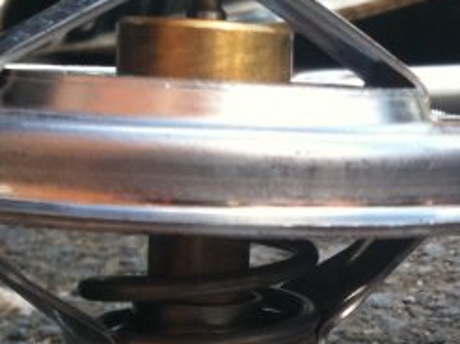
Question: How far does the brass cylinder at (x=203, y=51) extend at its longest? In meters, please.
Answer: 0.017 m

